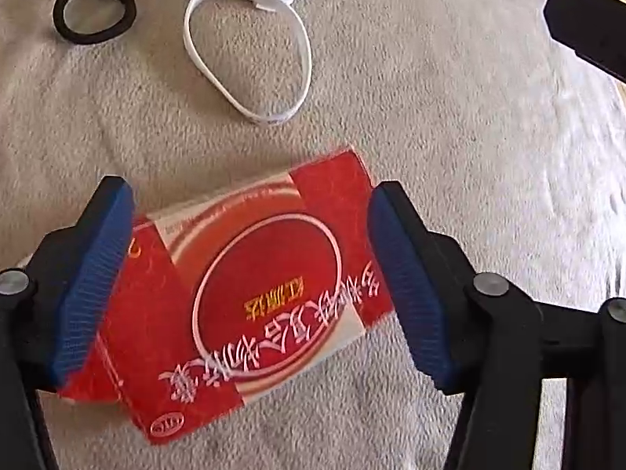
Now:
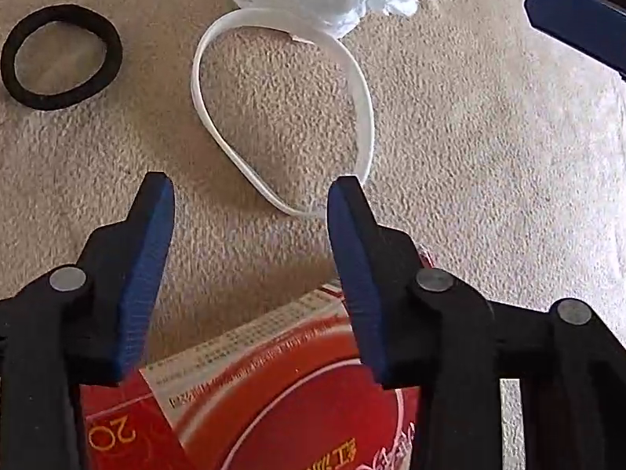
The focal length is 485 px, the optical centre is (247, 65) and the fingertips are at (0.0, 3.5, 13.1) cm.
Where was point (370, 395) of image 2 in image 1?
[314, 244]
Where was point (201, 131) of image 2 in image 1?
[190, 63]
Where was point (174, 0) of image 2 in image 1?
out of view
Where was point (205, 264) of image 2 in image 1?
[192, 149]
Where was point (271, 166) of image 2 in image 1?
[240, 89]
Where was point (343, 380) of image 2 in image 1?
[294, 231]
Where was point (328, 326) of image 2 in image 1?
[279, 188]
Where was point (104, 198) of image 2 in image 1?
[123, 104]
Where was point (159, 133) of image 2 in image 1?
[161, 64]
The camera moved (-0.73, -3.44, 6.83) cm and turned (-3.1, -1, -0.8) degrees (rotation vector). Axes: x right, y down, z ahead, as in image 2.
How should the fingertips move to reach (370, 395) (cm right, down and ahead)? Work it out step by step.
Match in image 1: (314, 244)
Lens distortion: too large to triangulate
Depth ≈ 11.2 cm
Right of the camera ≈ 3.5 cm
Down from the camera ≈ 9.5 cm
From the fingertips = (right, down, depth) - fingertips = (3.5, 9.5, 11.2) - (0.0, 3.5, 13.1) = (3.5, 6.0, -1.9) cm
If I closed now, would that point be between the fingertips? no
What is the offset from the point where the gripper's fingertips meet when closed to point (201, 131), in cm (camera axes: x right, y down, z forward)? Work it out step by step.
Match in image 1: (190, 63)
Lens distortion: small
Corrected for the turn = (190, 63) rotated by (3.1, 1, 0.8) degrees = (199, 36)
Shift in y = 36 - 131 = -95 px
Pixels from centre = 36 - 65 = -29 px
Depth = (focal length · move down - pixels from centre · move ahead) / shift = (485 · (-3.44) - (-29) · 6.83) / (-95) = (-1668.4 - (-198.07)) / (-95) = -1470.33 / (-95) = 15.5 cm
Right of the camera = (x - centre x) · depth / focal length = (201 - 247) · 15.5 / 485 = -1.5 cm
Down from the camera = (y - centre y) · depth / focal length = (131 - 65) · 15.5 / 485 = 2.1 cm
From the fingertips = (right, down, depth) - fingertips = (-1.5, 2.1, 15.5) - (0.0, 3.5, 13.1) = (-1.5, -1.4, 2.4) cm
If I closed now, would that point be between the fingertips? no
